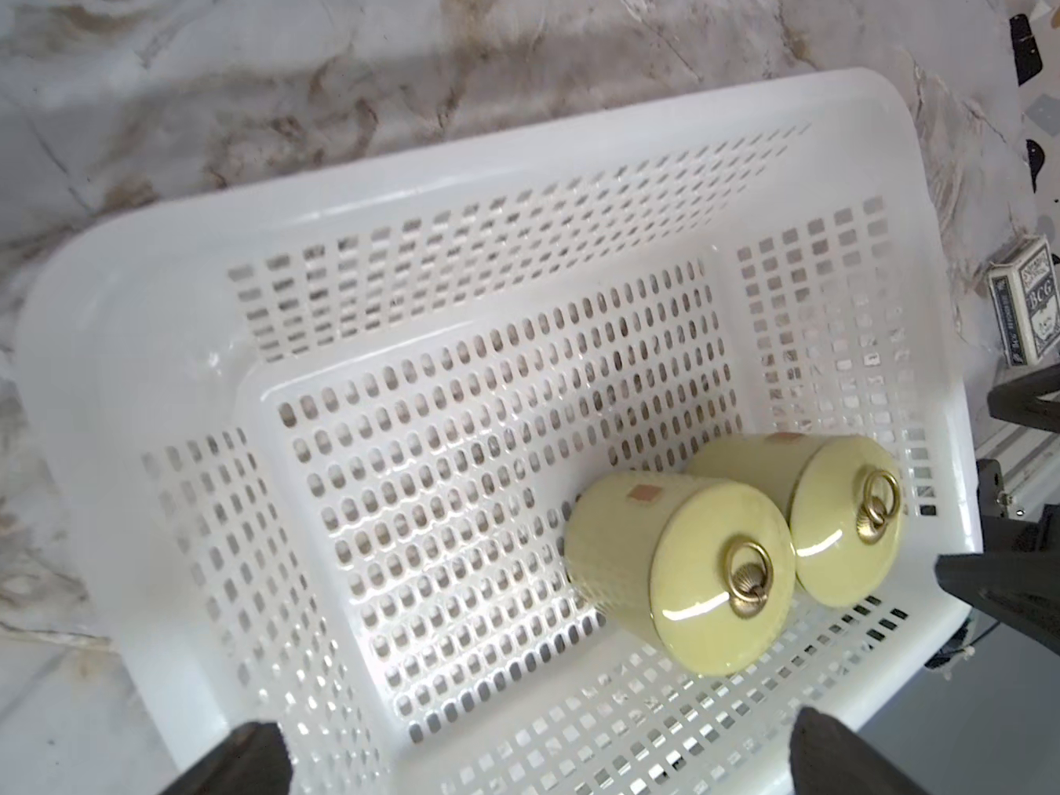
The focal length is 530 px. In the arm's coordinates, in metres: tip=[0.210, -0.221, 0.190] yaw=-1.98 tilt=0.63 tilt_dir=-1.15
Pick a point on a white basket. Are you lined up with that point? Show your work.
White basket: at (341, 370)
Going straight down, the gripper lands at: (379, 554)
Gap right in the image ≈ -0.016 m
Gap up in the image ≈ 0.080 m
Image right, in the arm's axes = (cos(yaw), sin(yaw)) = (cos(-1.98), sin(-1.98)) = (-0.398, -0.917)
Image up, in the arm's axes = (-sin(yaw), cos(yaw)) = (0.917, -0.398)
Move = gap right × image right + gap up × image up = -0.016 × (-0.398, -0.917) + 0.080 × (0.917, -0.398) = (0.080, -0.017) m
Goal = tip + move = (0.210, -0.221) + (0.080, -0.017) = (0.290, -0.238) m
Length of the move = √(0.080² + (-0.017)²) = 0.082 m
Lined up (within 0.02 m)? 0.082 ≥ 0.02, so no
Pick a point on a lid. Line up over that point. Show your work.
Lid: at (849, 497)
Going straight down, the gripper lands at: (379, 554)
Gap right in the image ≈ 0.201 m
Gap up in the image ≈ 0.025 m
Image right, in the arm's axes = (cos(yaw), sin(yaw)) = (cos(-1.98), sin(-1.98)) = (-0.398, -0.917)
Image up, in the arm's axes = (-sin(yaw), cos(yaw)) = (0.917, -0.398)
Move = gap right × image right + gap up × image up = 0.201 × (-0.398, -0.917) + 0.025 × (0.917, -0.398) = (-0.057, -0.194) m
Goal = tip + move = (0.210, -0.221) + (-0.057, -0.194) = (0.153, -0.415) m
Length of the move = √((-0.057)² + (-0.194)²) = 0.202 m
Lined up before the move (within 0.02 m)? 0.202 ≥ 0.02, so no
